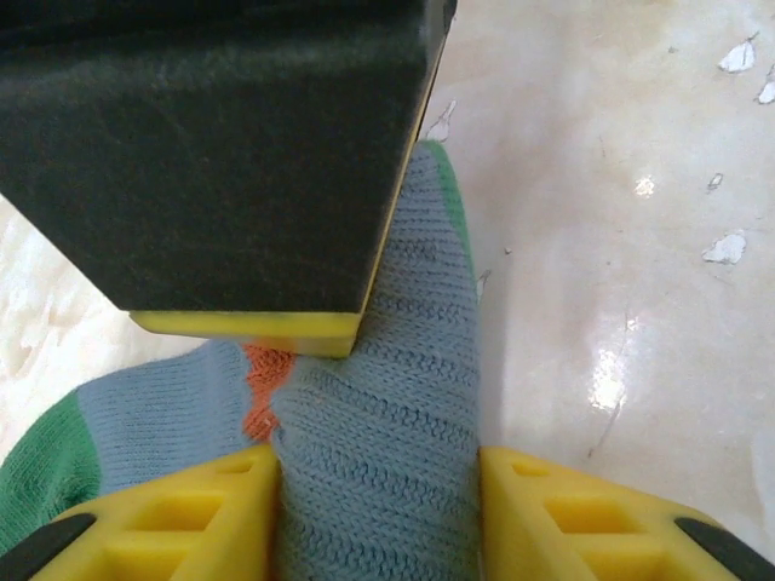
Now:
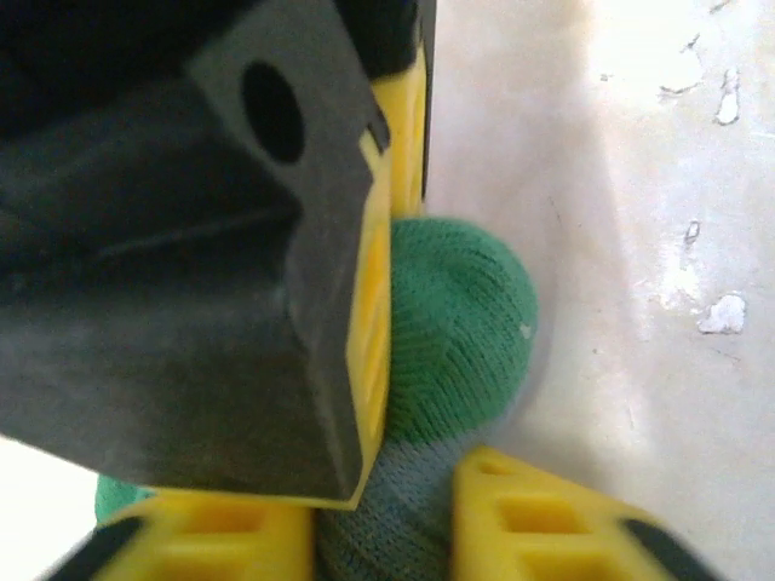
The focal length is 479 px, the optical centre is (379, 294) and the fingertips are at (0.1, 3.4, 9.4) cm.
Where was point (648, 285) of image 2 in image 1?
[667, 218]
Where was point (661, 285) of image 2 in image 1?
[679, 219]
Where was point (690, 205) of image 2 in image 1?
[720, 160]
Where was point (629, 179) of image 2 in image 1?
[673, 131]
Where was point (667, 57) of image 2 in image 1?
[729, 44]
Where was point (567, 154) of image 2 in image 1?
[625, 102]
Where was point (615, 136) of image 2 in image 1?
[671, 96]
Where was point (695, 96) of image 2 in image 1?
[743, 78]
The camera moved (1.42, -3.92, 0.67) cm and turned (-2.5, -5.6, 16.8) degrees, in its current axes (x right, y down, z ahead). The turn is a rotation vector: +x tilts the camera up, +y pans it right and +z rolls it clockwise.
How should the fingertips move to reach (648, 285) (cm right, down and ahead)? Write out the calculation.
Match in image 1: (667, 218)
Lens distortion: small
With the camera's turn undone = (667, 218) rotated by (2.5, 5.6, -16.8) degrees = (697, 97)
Disparity in y = 97 − 285 = -188 px
Pixels from centre = 97 − 294 = -197 px
Depth = (focal length × move down − pixels from centre × move ahead) / disparity = (479 × (-3.92) − (-197) × 0.67) / (-188) = (-1877.68 − (-131.99)) / (-188) = -1745.69 / (-188) = 9.3 cm
Right of the camera = (x − centre x) × depth / focal length = (648 − 379) × 9.3 / 479 = 5.2 cm
Down from the camera = (y − centre y) × depth / focal length = (285 − 294) × 9.3 / 479 = -0.2 cm
From the fingertips = (right, down, depth) − fingertips = (5.2, -0.2, 9.3) − (0.1, 3.4, 9.4) = (5.1, -3.6, -0.1) cm
Between the fingers? no
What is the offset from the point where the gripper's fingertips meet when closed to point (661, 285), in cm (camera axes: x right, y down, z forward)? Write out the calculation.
Match in image 1: (679, 219)
Lens distortion: small
With the camera's turn undone = (679, 219) rotated by (2.5, 5.6, -16.8) degrees = (711, 94)
Disparity in y = 94 − 285 = -191 px
Pixels from centre = 94 − 294 = -200 px
Depth = (focal length × move down − pixels from centre × move ahead) / disparity = (479 × (-3.92) − (-200) × 0.67) / (-191) = (-1877.68 − (-134)) / (-191) = -1743.68 / (-191) = 9.1 cm
Right of the camera = (x − centre x) × depth / focal length = (661 − 379) × 9.1 / 479 = 5.4 cm
Down from the camera = (y − centre y) × depth / focal length = (285 − 294) × 9.1 / 479 = -0.2 cm
From the fingertips = (right, down, depth) − fingertips = (5.4, -0.2, 9.1) − (0.1, 3.4, 9.4) = (5.3, -3.6, -0.3) cm
Between the fingers? no
